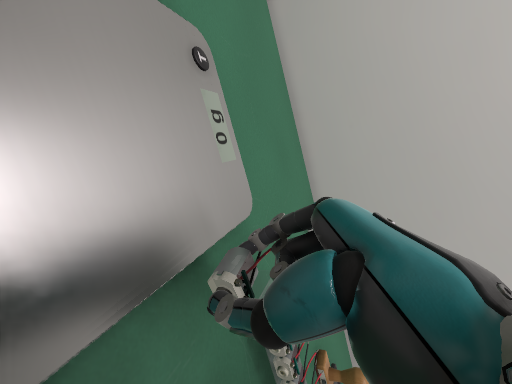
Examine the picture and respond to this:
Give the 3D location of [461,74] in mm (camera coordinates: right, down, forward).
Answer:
(376, -215, 378)

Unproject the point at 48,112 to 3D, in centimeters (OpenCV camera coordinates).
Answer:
(-7.8, -3.0, 7.8)

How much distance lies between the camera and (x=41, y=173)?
0.073 metres

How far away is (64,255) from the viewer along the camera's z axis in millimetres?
75

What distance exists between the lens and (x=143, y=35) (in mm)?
123

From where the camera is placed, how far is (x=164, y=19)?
14.1 centimetres

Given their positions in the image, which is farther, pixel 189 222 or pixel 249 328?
pixel 189 222

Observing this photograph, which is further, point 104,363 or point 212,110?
point 212,110

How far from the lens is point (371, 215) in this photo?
2.68 inches

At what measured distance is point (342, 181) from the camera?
509 mm

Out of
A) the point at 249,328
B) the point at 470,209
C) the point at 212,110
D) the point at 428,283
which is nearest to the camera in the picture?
the point at 428,283

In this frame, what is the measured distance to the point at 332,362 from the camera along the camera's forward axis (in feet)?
1.399

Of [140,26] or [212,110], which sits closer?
[140,26]

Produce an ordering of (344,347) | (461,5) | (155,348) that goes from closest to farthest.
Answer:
(155,348)
(461,5)
(344,347)

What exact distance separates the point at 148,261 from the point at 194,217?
0.039m

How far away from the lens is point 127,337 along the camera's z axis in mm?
104

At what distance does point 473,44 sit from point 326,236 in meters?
0.540

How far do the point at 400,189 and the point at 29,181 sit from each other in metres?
0.561

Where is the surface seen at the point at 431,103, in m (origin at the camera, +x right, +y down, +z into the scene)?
(0.344, -0.174, 0.405)

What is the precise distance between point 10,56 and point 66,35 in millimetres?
26

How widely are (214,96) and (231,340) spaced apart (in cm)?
20.6

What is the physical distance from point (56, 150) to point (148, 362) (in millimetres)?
114

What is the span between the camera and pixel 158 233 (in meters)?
0.109
